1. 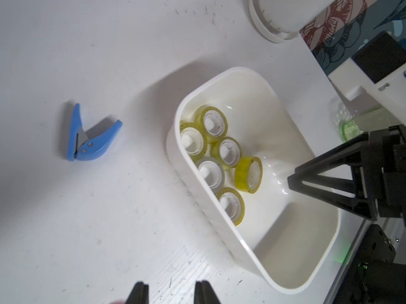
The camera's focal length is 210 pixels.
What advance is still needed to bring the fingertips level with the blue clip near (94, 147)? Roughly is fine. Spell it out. One hundred forty-five millimetres.
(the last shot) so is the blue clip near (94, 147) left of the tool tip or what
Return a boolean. True
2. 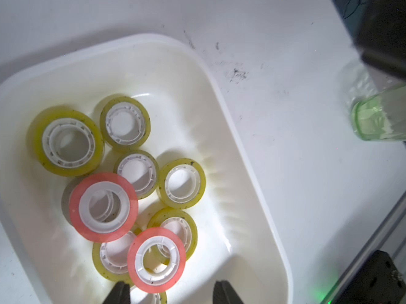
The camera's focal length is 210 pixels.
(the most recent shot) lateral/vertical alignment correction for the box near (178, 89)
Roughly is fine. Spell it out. Five millimetres right, sixty-six millimetres up.
